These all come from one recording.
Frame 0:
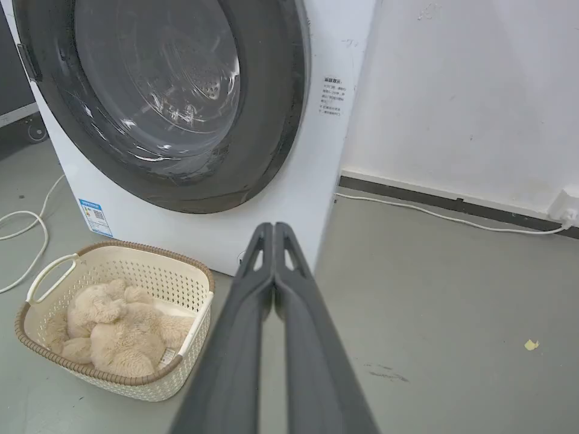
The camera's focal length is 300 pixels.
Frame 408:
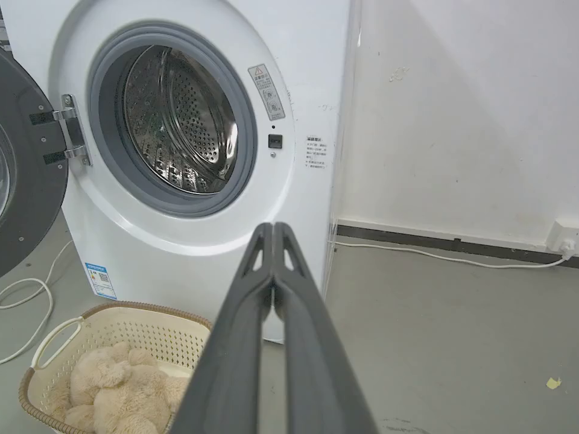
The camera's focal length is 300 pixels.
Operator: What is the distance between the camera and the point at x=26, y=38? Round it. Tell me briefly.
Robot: 18 inches from the camera.
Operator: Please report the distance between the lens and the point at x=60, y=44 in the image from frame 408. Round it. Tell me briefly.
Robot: Somewhere near 18 inches.
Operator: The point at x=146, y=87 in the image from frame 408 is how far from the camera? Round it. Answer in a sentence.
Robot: It's about 24 inches away.
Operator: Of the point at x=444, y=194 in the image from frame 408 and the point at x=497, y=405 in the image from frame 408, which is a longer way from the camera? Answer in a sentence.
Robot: The point at x=444, y=194 in the image from frame 408 is farther.
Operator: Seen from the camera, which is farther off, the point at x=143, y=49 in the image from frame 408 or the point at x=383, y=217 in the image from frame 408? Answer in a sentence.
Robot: It's the point at x=383, y=217 in the image from frame 408.
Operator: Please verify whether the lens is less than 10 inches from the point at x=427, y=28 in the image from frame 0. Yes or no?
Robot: no
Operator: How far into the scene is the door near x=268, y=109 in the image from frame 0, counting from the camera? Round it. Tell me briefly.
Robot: 15 inches, roughly.
